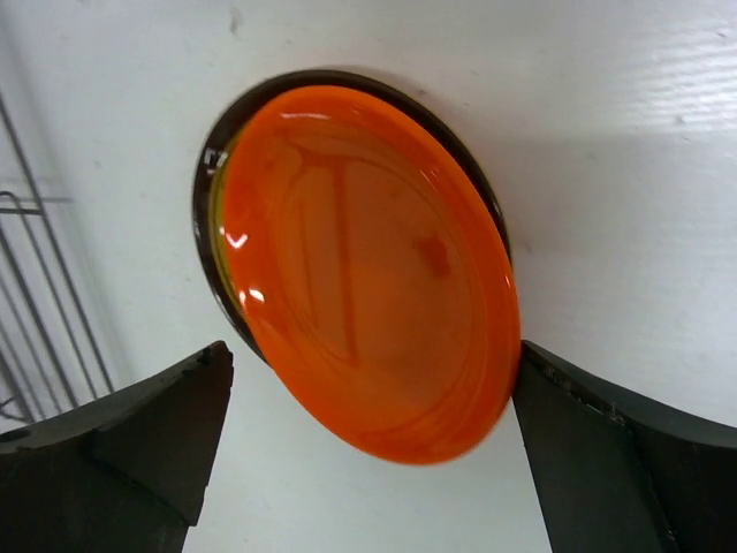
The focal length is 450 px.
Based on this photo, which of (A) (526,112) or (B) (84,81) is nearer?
(A) (526,112)

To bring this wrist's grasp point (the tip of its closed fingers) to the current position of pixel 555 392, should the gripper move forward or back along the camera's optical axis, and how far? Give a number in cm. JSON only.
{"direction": "back", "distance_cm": 4.0}

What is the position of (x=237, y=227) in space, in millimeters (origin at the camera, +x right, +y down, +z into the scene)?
(-60, -23, 201)

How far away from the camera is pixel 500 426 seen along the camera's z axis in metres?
0.217

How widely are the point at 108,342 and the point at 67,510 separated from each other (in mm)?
289

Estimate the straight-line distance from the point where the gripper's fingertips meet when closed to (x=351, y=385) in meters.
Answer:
0.065

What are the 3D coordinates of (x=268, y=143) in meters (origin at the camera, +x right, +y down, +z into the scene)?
(-0.040, -0.052, 0.173)

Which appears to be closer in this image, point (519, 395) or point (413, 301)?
point (519, 395)

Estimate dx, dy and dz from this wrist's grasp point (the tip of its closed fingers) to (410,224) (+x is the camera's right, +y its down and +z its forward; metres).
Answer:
(0.016, -0.045, 0.026)

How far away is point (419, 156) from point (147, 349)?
247 millimetres

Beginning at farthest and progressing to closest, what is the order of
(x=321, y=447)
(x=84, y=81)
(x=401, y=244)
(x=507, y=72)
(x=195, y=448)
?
(x=321, y=447) > (x=84, y=81) > (x=401, y=244) > (x=507, y=72) > (x=195, y=448)

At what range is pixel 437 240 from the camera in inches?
6.76

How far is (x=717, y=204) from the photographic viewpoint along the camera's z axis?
0.147 m

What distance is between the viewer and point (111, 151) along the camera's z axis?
0.244 metres

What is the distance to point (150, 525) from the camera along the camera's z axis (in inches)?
3.68

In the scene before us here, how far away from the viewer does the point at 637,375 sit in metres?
0.180

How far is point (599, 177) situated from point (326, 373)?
14.0 cm

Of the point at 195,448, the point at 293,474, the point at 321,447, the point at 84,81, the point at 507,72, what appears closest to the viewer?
the point at 195,448

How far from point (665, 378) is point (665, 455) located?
0.130 m

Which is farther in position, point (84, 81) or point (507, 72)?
point (84, 81)

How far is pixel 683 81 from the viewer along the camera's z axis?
138 millimetres

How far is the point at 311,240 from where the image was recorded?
0.647 ft

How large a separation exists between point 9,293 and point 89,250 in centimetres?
11.9

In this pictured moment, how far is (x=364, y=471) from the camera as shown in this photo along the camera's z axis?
0.269m

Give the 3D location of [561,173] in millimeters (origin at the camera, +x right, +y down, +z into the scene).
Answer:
(67, -38, 161)

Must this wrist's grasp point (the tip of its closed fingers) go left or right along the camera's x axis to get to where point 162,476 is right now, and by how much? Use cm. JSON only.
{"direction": "left", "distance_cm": 4.5}
